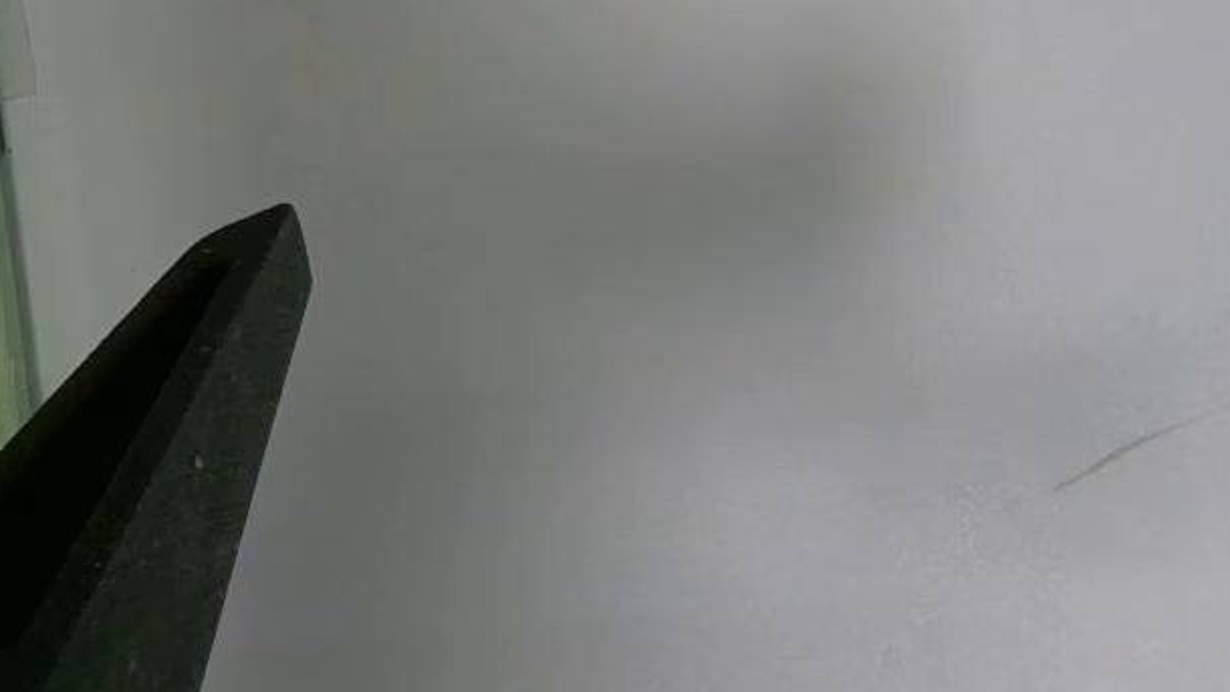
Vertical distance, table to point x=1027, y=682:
0.0 inches
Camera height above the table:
9.6 inches
